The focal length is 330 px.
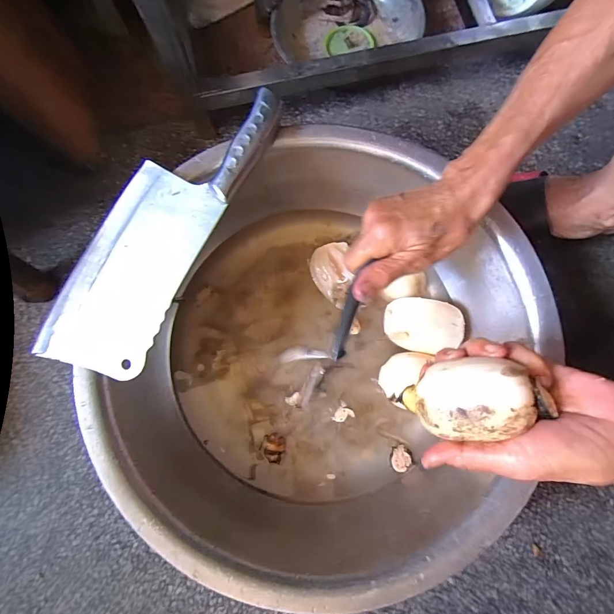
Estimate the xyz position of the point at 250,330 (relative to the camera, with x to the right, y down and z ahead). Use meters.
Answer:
(-0.071, 0.029, 0.415)

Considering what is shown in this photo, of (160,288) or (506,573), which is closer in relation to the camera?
(160,288)

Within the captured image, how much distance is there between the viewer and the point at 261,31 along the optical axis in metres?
0.508

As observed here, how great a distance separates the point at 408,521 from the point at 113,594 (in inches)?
13.63

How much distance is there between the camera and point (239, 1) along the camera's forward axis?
0.537m

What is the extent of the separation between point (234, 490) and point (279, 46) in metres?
0.585

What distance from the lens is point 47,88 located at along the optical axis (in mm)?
408

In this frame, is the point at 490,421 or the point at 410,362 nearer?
the point at 490,421

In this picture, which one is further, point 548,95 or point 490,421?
point 548,95

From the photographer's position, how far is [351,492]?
364 millimetres

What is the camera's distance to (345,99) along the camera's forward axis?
1.623 ft

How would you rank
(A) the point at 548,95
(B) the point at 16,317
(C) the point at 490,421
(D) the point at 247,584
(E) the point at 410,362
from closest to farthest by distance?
(C) the point at 490,421, (A) the point at 548,95, (D) the point at 247,584, (E) the point at 410,362, (B) the point at 16,317

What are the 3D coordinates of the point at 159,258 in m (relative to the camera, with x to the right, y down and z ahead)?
(-0.142, -0.046, 0.321)

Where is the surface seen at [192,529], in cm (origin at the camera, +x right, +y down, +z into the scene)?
(-10.0, 19.4, 29.1)

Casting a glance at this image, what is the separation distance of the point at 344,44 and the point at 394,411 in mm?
535

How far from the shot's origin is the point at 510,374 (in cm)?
21.2

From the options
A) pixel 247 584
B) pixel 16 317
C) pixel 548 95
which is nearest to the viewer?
pixel 548 95

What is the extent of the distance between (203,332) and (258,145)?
0.223 metres

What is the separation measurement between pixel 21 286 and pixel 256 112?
1.174 feet

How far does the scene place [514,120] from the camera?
0.253 meters

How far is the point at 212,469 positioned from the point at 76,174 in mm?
435

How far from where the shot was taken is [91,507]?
0.397 metres

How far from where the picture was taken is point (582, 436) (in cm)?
19.7
